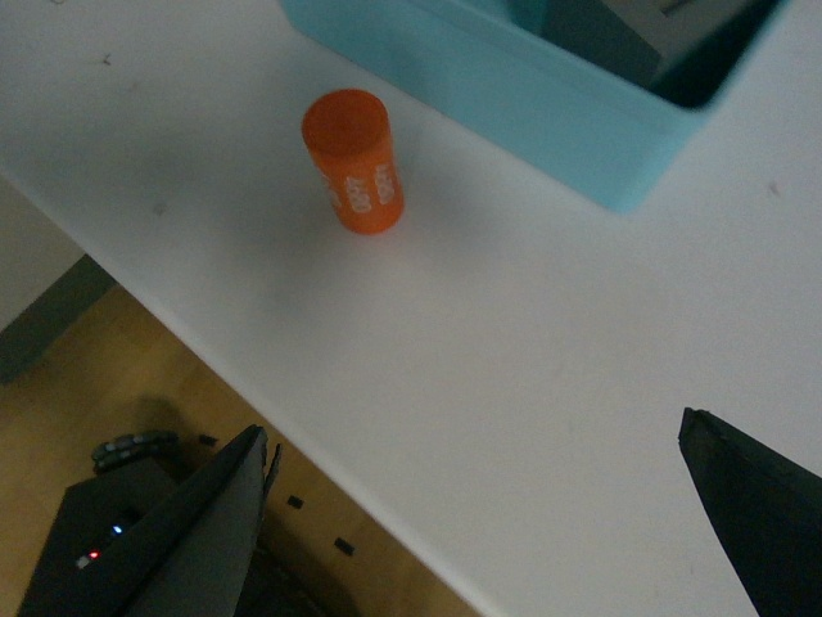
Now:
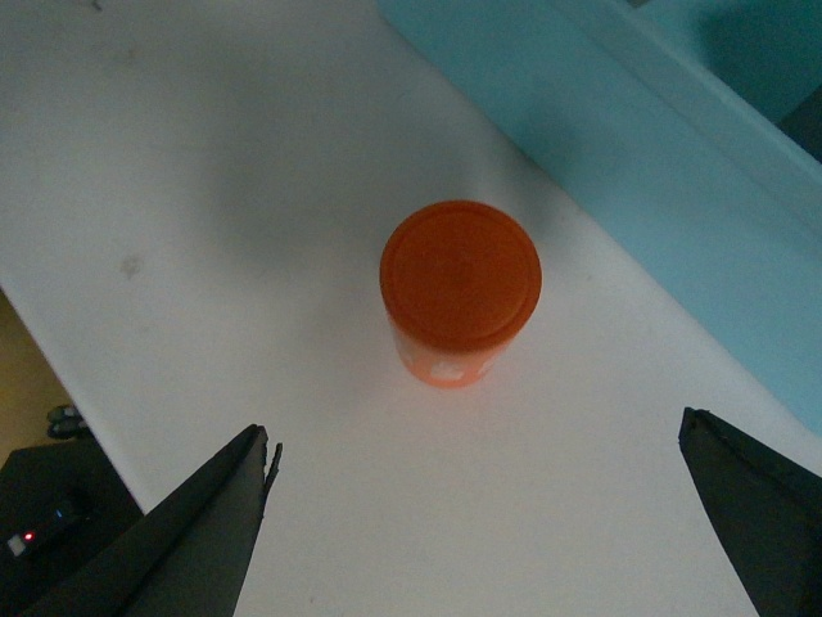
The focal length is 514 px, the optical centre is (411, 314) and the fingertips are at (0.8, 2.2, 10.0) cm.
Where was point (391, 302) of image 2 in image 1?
[310, 143]
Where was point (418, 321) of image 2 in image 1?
[326, 147]
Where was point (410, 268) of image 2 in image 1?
[316, 124]
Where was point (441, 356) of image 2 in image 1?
[344, 167]
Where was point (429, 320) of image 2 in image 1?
[332, 145]
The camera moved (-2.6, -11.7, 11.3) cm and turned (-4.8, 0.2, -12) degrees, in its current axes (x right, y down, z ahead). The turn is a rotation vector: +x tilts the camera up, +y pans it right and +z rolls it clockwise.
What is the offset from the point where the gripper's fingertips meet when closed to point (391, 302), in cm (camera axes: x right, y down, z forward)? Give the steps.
Same point in image 1: (310, 143)
Lens distortion: small
Without the rotation = (310, 143) rotated by (4.8, -0.2, 12) degrees = (348, 76)
Shift in y = 76 - 302 = -226 px
Pixels from centre = 76 - 314 = -238 px
Depth = (focal length × move down - pixels from centre × move ahead) / shift = (514 × (-11.7) - (-238) × 11.3) / (-226) = (-6013.8 - (-2689.4)) / (-226) = -3324.4 / (-226) = 14.7 cm
Right of the camera = (x - centre x) × depth / focal length = (391 - 411) × 14.7 / 514 = -0.6 cm
Down from the camera = (y - centre y) × depth / focal length = (302 - 314) × 14.7 / 514 = -0.3 cm
Offset = (right, down, depth) - fingertips = (-0.6, -0.3, 14.7) - (0.8, 2.2, 10.0) = (-1.4, -2.5, 4.7) cm
Would the fingertips close on that exact spot? no
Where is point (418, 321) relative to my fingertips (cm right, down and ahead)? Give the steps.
Same point in image 1: (326, 147)
Lens distortion: small
Without the rotation = (326, 147) rotated by (4.8, -0.2, 12) degrees = (364, 83)
Shift in y = 83 - 321 = -238 px
Pixels from centre = 83 - 314 = -231 px
Depth = (focal length × move down - pixels from centre × move ahead) / shift = (514 × (-11.7) - (-231) × 11.3) / (-238) = (-6013.8 - (-2610.3)) / (-238) = -3403.5 / (-238) = 14.3 cm
Right of the camera = (x - centre x) × depth / focal length = (418 - 411) × 14.3 / 514 = 0.2 cm
Down from the camera = (y - centre y) × depth / focal length = (321 - 314) × 14.3 / 514 = 0.2 cm
Offset = (right, down, depth) - fingertips = (0.2, 0.2, 14.3) - (0.8, 2.2, 10.0) = (-0.6, -2.0, 4.3) cm
Would the fingertips close on that exact spot? no
